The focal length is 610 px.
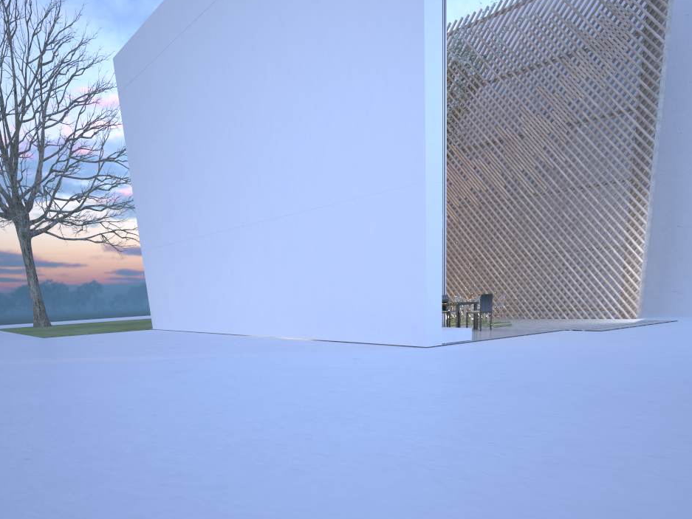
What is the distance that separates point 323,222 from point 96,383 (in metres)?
3.36

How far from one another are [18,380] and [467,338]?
4.01 m

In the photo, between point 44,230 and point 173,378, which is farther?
point 44,230

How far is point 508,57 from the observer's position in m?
9.92

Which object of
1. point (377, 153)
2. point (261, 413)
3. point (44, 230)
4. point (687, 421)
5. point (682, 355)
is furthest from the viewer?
point (44, 230)

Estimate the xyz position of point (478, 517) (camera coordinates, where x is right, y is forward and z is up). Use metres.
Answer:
(0.33, 1.38, -0.60)

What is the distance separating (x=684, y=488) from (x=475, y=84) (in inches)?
370

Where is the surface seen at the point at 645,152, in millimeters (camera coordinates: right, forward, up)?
(3664, 8424, 1212)

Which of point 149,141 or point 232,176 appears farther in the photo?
point 149,141

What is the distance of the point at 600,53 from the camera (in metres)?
8.90

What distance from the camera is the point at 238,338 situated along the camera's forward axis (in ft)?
27.2

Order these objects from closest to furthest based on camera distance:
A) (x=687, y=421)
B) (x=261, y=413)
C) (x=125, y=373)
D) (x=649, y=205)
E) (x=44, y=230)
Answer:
1. (x=687, y=421)
2. (x=261, y=413)
3. (x=125, y=373)
4. (x=649, y=205)
5. (x=44, y=230)

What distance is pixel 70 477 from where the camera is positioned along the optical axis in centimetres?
193

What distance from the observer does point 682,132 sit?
29.7 feet

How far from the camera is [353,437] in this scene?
2.31 m

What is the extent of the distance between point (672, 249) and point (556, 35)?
3128mm

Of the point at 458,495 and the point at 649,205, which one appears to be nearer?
the point at 458,495

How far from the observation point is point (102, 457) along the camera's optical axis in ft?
7.15

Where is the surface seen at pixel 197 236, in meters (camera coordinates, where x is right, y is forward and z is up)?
(-2.21, 9.85, 0.30)

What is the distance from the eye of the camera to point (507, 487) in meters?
1.60

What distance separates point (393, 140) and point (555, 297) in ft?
13.9

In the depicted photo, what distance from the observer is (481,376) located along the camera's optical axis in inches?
149

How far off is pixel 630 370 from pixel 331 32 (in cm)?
453
